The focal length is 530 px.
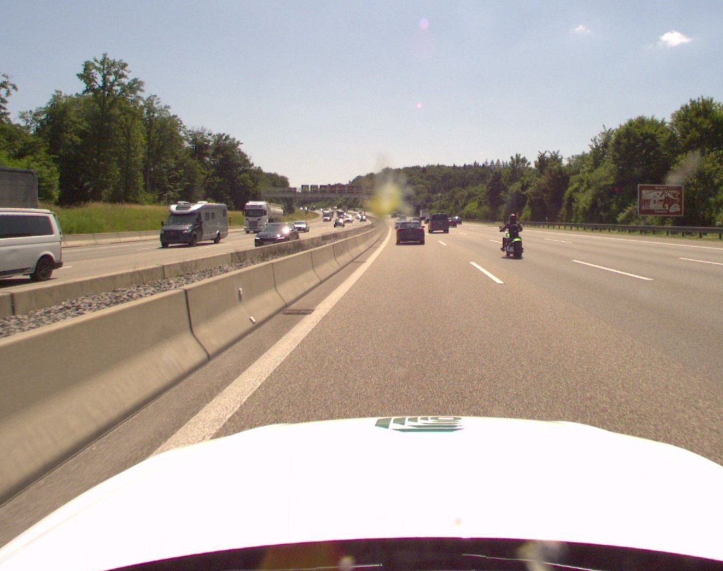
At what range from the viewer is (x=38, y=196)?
25763 mm

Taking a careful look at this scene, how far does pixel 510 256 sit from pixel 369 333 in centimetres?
1370

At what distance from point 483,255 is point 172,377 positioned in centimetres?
1698

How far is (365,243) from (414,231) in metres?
3.93

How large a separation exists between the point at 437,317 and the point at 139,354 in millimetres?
4444

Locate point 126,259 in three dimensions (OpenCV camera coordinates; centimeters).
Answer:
(-1001, -123, 2403)

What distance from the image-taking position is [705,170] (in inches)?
1529

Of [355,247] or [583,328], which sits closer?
[583,328]

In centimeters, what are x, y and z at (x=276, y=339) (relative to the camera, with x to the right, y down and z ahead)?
(-103, 65, 700)

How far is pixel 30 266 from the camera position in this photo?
596 inches

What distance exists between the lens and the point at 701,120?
147ft

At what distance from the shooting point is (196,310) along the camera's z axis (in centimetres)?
627

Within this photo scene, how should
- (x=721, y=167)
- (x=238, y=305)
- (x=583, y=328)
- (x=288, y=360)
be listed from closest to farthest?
(x=288, y=360) < (x=583, y=328) < (x=238, y=305) < (x=721, y=167)

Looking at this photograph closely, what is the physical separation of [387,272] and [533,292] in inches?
214

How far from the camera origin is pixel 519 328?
7.10 m

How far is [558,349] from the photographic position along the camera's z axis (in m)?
5.92

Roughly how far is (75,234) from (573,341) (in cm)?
1554

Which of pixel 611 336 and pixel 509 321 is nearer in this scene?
pixel 611 336

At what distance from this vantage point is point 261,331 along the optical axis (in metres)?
7.61

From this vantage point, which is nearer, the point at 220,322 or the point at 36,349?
the point at 36,349

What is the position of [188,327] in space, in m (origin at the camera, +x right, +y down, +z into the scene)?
(-1.83, 0.42, 6.06)

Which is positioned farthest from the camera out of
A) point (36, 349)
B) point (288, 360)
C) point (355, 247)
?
point (355, 247)

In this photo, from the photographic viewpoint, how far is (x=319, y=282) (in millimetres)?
12740
